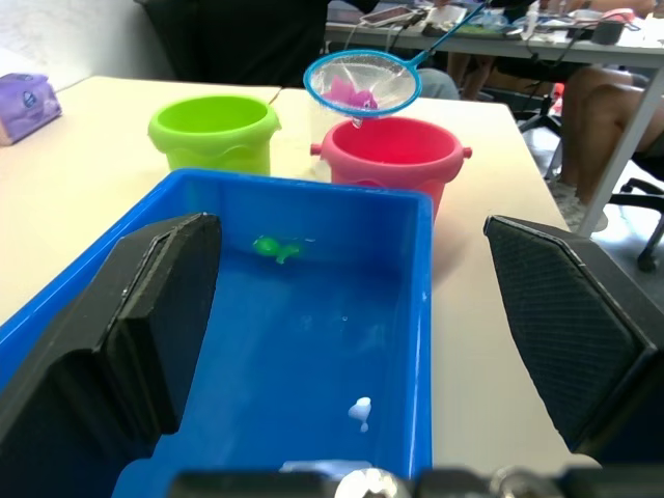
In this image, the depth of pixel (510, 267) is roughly 0.089 meters.
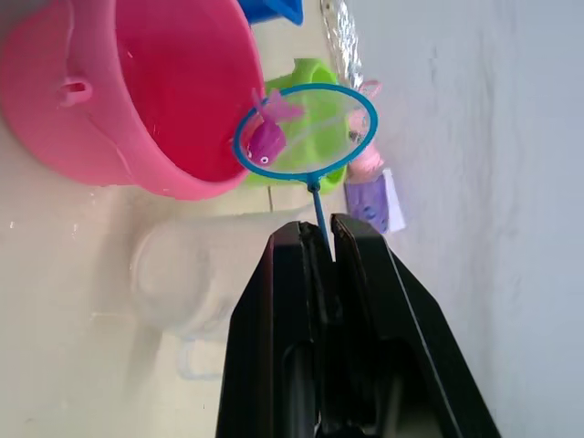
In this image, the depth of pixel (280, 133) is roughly 0.188 meters.
